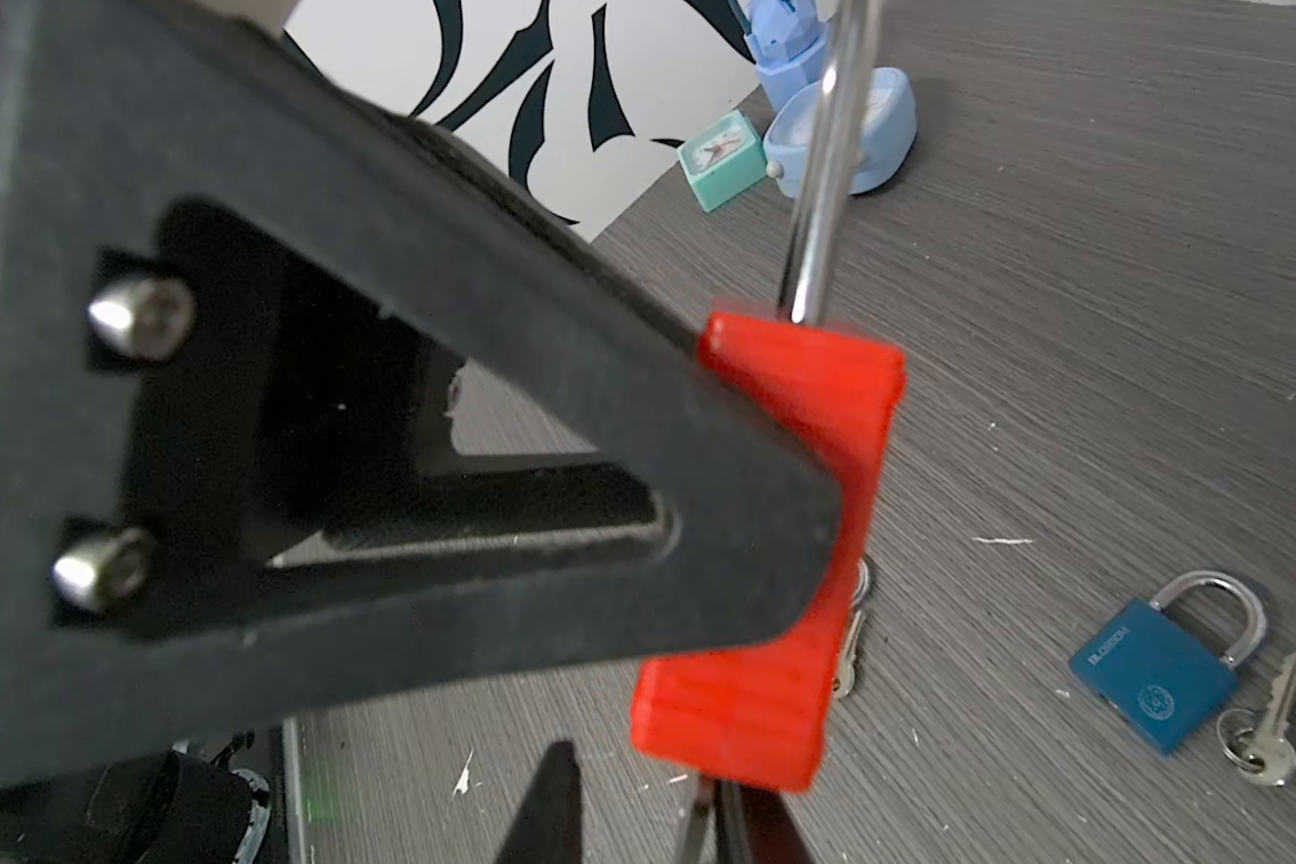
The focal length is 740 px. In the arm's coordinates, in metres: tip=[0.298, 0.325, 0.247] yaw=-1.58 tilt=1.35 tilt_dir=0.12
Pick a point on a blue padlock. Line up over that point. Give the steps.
Blue padlock: pixel (1145, 662)
Spot straight below the gripper: (643, 774)
Error right in the picture ≈ 0.080 m
Error up in the picture ≈ 0.088 m
Picture right, in the arm's axes = (cos(yaw), sin(yaw)) = (cos(-1.58), sin(-1.58)) = (-0.009, -1.000)
Picture up, in the arm's axes = (-sin(yaw), cos(yaw)) = (1.000, -0.009)
Move = error right × picture right + error up × picture up = 0.080 × (-0.009, -1.000) + 0.088 × (1.000, -0.009) = (0.087, -0.081) m
Goal = tip + move = (0.298, 0.325) + (0.087, -0.081) = (0.385, 0.244) m
Length of the move = √(0.087² + (-0.081)²) = 0.119 m
Lined up before moving (within 0.02 m)? 0.119 ≥ 0.02, so no
